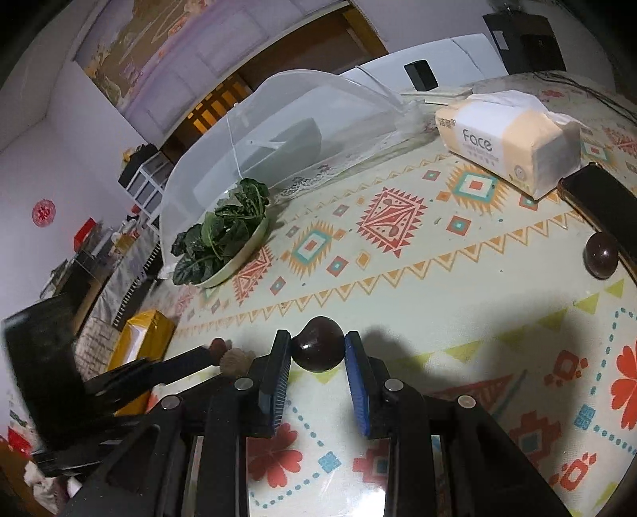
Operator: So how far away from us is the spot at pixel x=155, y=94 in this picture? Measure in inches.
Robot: 37.7in
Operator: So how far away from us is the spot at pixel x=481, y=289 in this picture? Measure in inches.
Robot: 5.1in
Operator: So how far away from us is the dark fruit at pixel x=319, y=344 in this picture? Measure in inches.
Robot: 4.4in
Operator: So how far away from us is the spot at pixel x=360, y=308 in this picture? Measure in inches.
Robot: 7.0in
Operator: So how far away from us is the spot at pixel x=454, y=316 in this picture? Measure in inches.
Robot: 5.2in
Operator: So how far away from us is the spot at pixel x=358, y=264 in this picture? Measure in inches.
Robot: 8.2in
